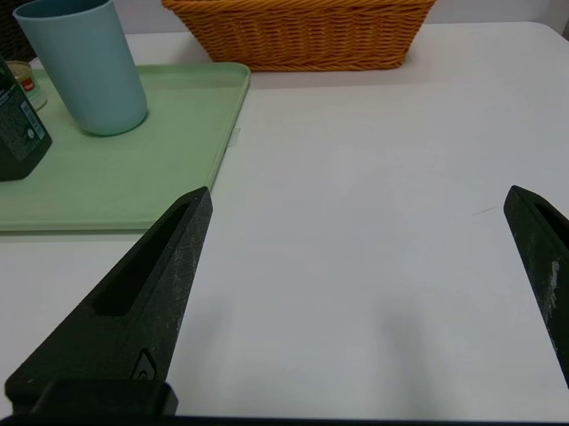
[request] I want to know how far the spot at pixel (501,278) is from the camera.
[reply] Approximately 21.6 cm.
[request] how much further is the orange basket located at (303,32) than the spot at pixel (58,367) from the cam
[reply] Just about 34.3 cm.
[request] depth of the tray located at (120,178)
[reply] Approximately 32.6 cm.
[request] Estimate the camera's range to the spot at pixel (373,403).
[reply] 17.6 cm from the camera.
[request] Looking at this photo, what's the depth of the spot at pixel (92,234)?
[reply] Roughly 28.1 cm from the viewpoint.
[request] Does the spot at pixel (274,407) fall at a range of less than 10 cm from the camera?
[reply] Nope.
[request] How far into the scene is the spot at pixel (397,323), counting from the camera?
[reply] 20.4 cm or so.
